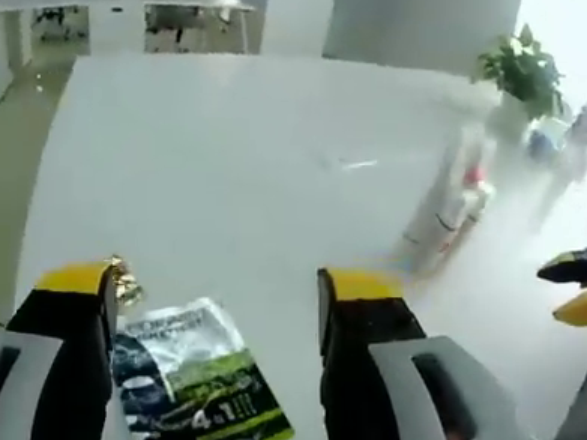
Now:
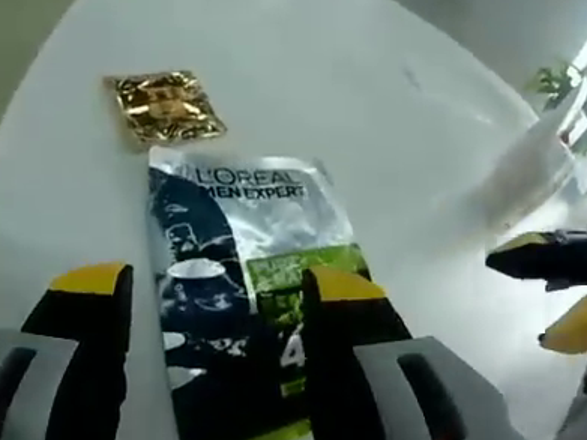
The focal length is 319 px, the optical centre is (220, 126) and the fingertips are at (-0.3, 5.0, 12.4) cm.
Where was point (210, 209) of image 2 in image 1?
[139, 348]
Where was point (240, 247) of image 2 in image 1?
[161, 366]
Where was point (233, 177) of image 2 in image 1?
[152, 325]
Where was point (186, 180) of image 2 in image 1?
[123, 334]
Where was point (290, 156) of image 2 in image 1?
[192, 301]
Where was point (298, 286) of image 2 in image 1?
[199, 382]
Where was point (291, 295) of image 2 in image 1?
[195, 388]
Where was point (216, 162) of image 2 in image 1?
[141, 318]
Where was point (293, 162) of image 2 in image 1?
[193, 305]
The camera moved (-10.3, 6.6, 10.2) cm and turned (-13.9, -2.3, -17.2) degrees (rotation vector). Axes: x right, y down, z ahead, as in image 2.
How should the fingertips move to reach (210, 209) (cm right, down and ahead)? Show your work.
In image 1: (139, 348)
Lens distortion: too large to triangulate
Depth ≈ 16.5 cm
Right of the camera = (x − centre x) × depth / focal length = (210 − 220) × 16.5 / 319 = -0.5 cm
Down from the camera = (y − centre y) × depth / focal length = (209 − 126) × 16.5 / 319 = 4.3 cm
Offset = (right, down, depth) − fingertips = (-0.5, 4.3, 16.5) − (-0.3, 5.0, 12.4) = (-0.2, -0.7, 4.1) cm
Between the fingers? no
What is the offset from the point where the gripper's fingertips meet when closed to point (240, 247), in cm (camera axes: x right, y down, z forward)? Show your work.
In image 1: (161, 366)
Lens distortion: too large to triangulate
Depth ≈ 15.6 cm
Right of the camera ≈ 1.1 cm
Down from the camera ≈ 6.2 cm
Offset = (right, down, depth) − fingertips = (1.1, 6.2, 15.6) − (-0.3, 5.0, 12.4) = (1.4, 1.2, 3.2) cm
Between the fingers? no
